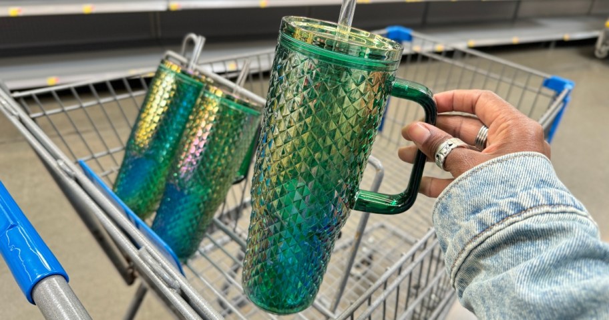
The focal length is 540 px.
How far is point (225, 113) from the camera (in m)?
0.644
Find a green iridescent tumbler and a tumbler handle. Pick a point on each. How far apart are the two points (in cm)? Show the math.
Green iridescent tumbler: pixel (318, 155), depth: about 43.5 cm
Tumbler handle: pixel (419, 160), depth: about 50.0 cm
Offset across the image: about 9.5 cm
Depth offset = 50.0 - 43.5 = 6.5 cm
Distance = sqrt(offset across the image^2 + depth offset^2) = sqrt(9.5^2 + 6.5^2) = 11.5 cm
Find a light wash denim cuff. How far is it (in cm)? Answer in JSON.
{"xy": [495, 202], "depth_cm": 42.1}
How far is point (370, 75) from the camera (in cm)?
40.9
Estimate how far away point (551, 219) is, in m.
0.401
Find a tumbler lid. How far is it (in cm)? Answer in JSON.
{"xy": [338, 45], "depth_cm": 39.2}
